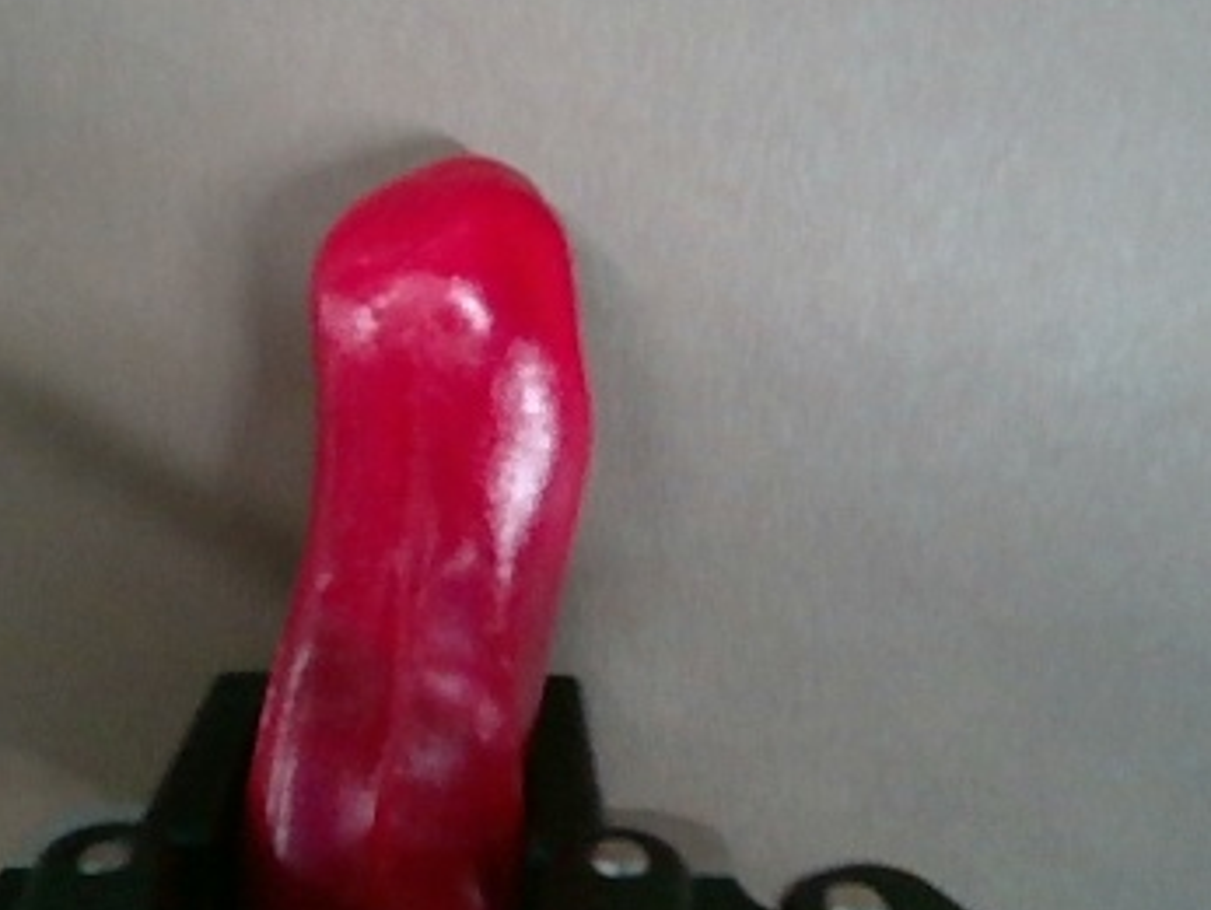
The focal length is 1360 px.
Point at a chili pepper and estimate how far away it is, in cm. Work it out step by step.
Pixel: (418, 561)
Opposite edges: (283, 630), (547, 667)
Size in pixels = √((547 − 283)² + (667 − 630)²) = 267 px
Physical size ≈ 2.6 cm
Depth = focal length × physical size ÷ size in pixels = 1360 × 2.6 ÷ 267 = 13.2 cm
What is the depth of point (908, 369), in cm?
15.2
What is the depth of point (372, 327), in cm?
12.6
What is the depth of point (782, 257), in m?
0.148
